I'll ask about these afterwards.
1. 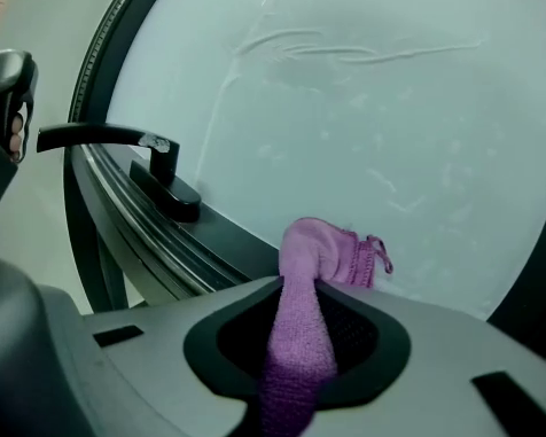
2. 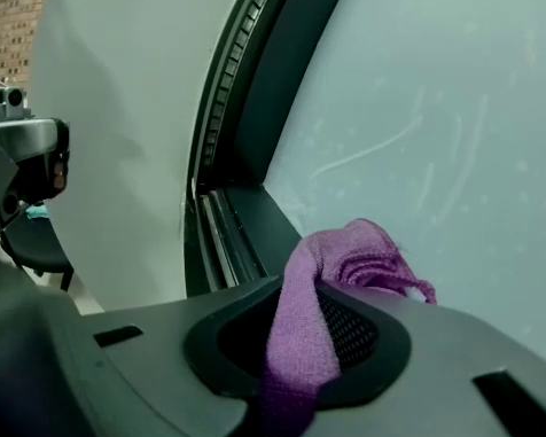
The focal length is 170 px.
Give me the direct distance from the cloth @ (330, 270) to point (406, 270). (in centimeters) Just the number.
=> 4.9
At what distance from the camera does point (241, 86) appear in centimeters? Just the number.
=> 14.7
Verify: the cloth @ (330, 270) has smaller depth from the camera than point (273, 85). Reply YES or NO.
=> YES
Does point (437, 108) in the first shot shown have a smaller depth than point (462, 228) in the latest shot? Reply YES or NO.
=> NO
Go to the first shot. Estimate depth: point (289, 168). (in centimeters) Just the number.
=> 14.6
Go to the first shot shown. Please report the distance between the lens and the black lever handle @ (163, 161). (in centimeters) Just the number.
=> 14.8
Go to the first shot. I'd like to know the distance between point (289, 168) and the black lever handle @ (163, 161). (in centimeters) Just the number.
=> 11.8
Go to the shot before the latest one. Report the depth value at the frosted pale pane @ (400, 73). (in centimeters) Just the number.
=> 8.5
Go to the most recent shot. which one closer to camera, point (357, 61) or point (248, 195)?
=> point (357, 61)
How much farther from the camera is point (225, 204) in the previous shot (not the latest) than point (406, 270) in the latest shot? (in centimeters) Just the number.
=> 9.9
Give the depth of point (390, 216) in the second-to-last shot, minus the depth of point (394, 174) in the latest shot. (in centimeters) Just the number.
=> 3.4
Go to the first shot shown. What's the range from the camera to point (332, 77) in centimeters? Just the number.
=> 11.1
